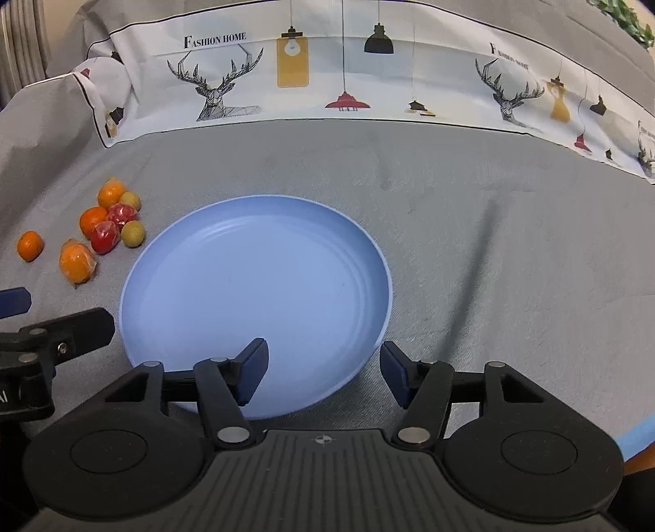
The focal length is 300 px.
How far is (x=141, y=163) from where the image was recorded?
1.238 feet

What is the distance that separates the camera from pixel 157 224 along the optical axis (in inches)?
11.42

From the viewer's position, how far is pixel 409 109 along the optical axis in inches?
19.73

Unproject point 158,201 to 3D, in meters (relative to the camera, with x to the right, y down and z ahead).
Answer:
(-0.196, -0.087, 0.317)

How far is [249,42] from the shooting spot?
462mm

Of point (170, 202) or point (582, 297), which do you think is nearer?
point (582, 297)

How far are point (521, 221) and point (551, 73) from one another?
0.525 metres

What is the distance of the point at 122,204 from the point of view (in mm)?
272

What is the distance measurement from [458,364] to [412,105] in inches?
20.00

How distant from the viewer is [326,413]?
172mm

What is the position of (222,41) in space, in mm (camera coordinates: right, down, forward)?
(-202, -462, 454)

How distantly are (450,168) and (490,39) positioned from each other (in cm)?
39.3

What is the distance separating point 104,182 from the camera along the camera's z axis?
1.150ft

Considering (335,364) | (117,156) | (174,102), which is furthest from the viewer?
(174,102)

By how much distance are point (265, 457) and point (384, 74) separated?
25.07 inches

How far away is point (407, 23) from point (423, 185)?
39.2 cm

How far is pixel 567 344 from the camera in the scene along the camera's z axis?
0.640ft

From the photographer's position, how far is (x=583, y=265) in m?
0.255

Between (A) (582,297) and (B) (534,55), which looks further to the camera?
(B) (534,55)

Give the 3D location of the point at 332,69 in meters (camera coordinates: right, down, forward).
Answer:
(0.015, -0.399, 0.502)

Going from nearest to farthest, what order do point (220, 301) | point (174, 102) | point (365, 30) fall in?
point (220, 301)
point (365, 30)
point (174, 102)

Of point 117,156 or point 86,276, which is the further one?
point 117,156

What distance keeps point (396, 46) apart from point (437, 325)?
543 mm
